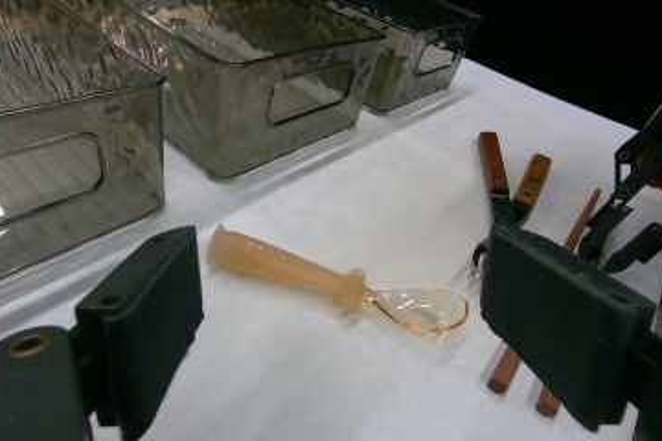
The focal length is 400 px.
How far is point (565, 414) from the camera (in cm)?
17.6
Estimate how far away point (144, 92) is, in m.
0.168
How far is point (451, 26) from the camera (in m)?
0.365
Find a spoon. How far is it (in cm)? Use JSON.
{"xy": [429, 309], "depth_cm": 20.7}
